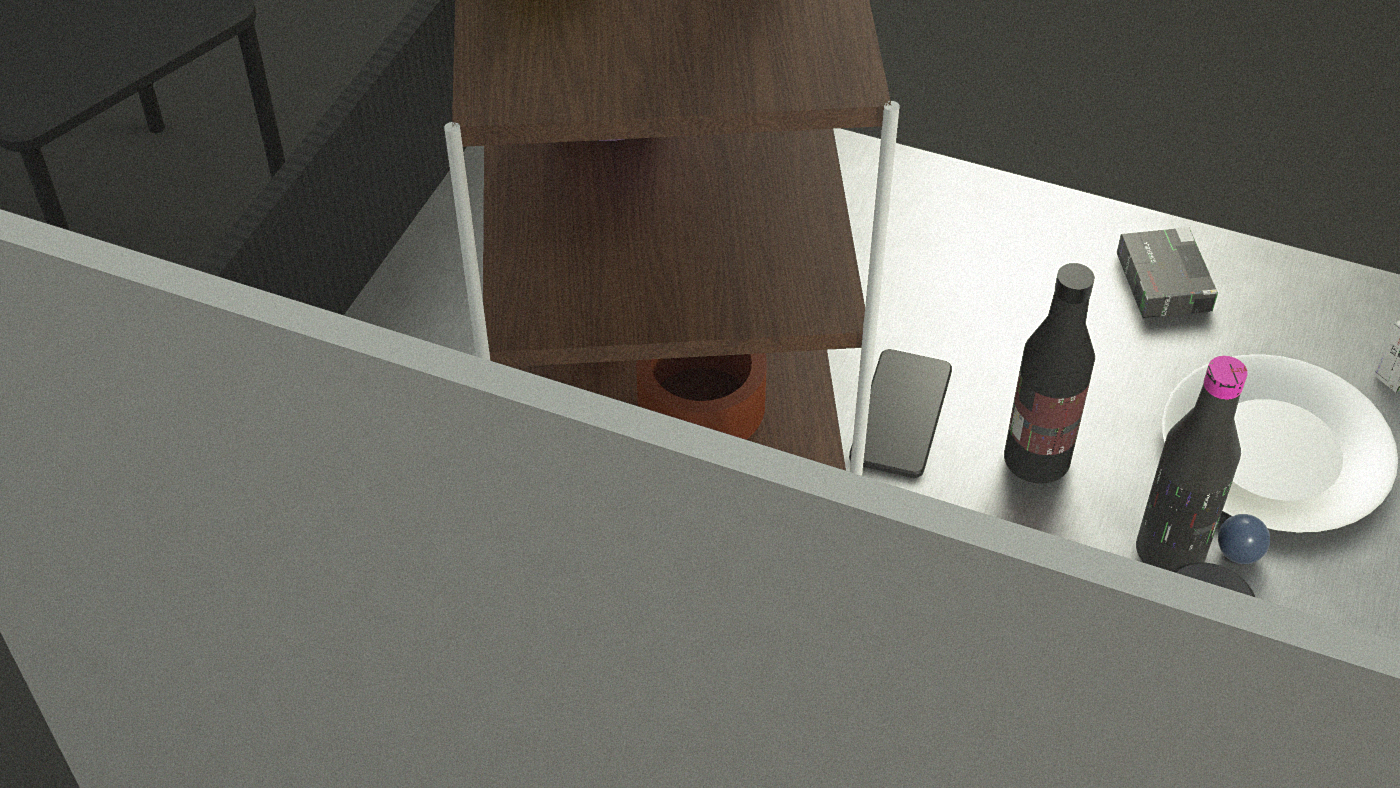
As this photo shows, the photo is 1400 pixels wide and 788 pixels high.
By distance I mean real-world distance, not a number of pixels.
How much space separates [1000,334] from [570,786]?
71.9cm

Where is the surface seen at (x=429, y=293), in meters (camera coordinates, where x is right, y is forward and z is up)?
(-0.263, 1.806, 0.098)

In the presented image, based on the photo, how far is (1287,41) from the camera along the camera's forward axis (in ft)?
11.32

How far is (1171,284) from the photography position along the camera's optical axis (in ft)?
5.82

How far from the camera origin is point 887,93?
1087 mm

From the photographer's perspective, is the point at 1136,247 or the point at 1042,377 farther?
the point at 1136,247

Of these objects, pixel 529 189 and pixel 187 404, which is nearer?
pixel 187 404

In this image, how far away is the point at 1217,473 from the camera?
4.851 ft

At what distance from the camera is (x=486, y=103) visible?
1.08 metres

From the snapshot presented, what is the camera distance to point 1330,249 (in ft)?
10.14

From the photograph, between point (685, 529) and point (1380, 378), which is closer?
point (685, 529)

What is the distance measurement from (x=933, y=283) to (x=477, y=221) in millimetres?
460

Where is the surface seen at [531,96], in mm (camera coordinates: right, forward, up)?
(-98, 1086, 174)

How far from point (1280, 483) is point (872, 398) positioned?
36.8 cm

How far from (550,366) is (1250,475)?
641mm

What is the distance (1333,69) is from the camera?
3398mm

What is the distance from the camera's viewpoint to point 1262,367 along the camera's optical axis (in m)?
1.72
